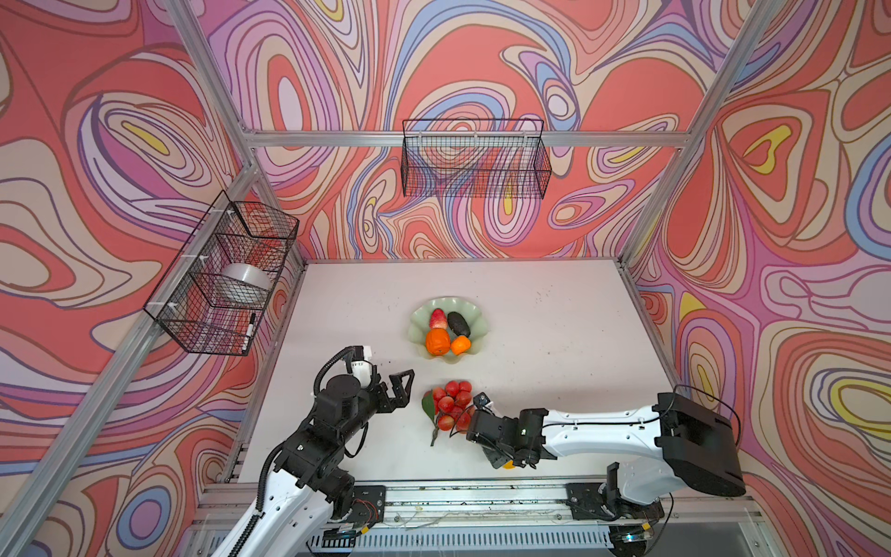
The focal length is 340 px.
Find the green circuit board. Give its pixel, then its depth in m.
(333, 535), 0.715 m
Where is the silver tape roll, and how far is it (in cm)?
(241, 277), 75.7 cm
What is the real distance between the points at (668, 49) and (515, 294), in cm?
73.2
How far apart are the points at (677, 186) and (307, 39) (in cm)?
106.1
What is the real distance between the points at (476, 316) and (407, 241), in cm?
40.2
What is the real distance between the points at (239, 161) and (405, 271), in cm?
59.7
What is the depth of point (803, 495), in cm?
64.6
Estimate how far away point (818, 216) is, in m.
0.62
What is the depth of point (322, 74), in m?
0.83
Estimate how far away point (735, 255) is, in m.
0.79
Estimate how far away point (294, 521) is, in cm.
58.0
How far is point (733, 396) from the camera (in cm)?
80.0
